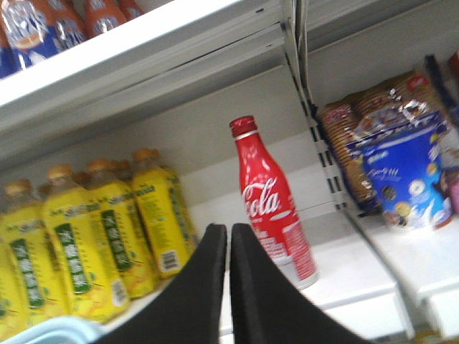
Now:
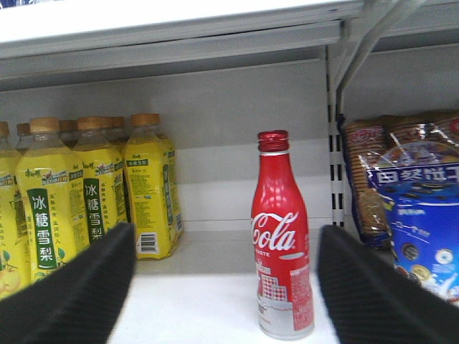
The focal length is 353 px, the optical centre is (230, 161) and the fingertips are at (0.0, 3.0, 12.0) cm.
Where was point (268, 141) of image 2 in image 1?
[238, 126]
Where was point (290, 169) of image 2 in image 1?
[262, 144]
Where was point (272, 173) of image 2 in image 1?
[248, 150]
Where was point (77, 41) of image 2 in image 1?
[68, 94]
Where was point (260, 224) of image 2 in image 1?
[248, 196]
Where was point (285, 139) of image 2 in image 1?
[251, 121]
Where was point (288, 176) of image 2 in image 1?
[261, 149]
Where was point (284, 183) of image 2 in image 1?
[259, 155]
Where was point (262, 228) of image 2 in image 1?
[250, 199]
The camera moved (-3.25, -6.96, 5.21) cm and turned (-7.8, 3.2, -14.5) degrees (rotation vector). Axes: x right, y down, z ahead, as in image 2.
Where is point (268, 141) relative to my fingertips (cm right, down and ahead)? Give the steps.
In image 1: (238, 126)
Lens distortion: small
Corrected for the turn = (238, 126) rotated by (7.8, -3.2, 14.5) degrees = (233, 78)
Shift in y = 78 - 141 = -63 px
Pixels from centre = 78 - 161 = -83 px
Depth = (focal length · move down - pixels from centre · move ahead) / shift = (353 · (-6.96) - (-83) · 5.21) / (-63) = (-2456.88 - (-432.43)) / (-63) = -2024.45 / (-63) = 32.1 cm
Right of the camera = (x - centre x) · depth / focal length = (268 - 230) · 32.1 / 353 = 3.5 cm
Down from the camera = (y - centre y) · depth / focal length = (141 - 161) · 32.1 / 353 = -1.8 cm
Offset = (right, down, depth) - fingertips = (3.5, -1.8, 32.1) - (0.0, 3.0, 12.0) = (3.5, -4.8, 20.1) cm
Would the fingertips close on that exact spot? no
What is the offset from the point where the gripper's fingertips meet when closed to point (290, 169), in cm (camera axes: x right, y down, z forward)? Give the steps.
In image 1: (262, 144)
Lens distortion: small
Corrected for the turn = (262, 144) rotated by (7.8, -3.2, 14.5) degrees = (252, 102)
Shift in y = 102 - 169 = -67 px
Pixels from centre = 102 - 161 = -59 px
Depth = (focal length · move down - pixels from centre · move ahead) / shift = (353 · (-6.96) - (-59) · 5.21) / (-67) = (-2456.88 - (-307.39)) / (-67) = -2149.49 / (-67) = 32.1 cm
Right of the camera = (x - centre x) · depth / focal length = (290 - 230) · 32.1 / 353 = 5.5 cm
Down from the camera = (y - centre y) · depth / focal length = (169 - 161) · 32.1 / 353 = 0.7 cm
Offset = (right, down, depth) - fingertips = (5.5, 0.7, 32.1) - (0.0, 3.0, 12.0) = (5.5, -2.3, 20.1) cm
Would the fingertips close on that exact spot? no
